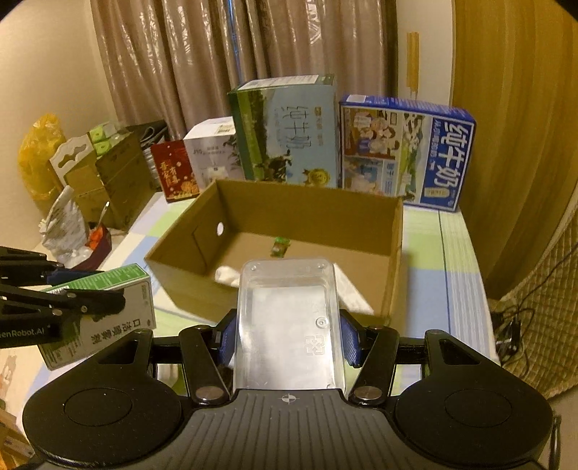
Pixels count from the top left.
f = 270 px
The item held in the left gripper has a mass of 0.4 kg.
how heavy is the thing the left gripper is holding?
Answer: It has a mass of 0.4 kg.
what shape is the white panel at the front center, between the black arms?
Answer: It's a rectangle with rounded corners.
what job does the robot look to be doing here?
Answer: Packing items into a box
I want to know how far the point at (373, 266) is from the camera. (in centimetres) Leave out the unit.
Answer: 45.6
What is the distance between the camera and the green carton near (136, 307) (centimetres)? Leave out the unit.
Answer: 19.0
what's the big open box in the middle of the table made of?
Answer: Brown cardboard
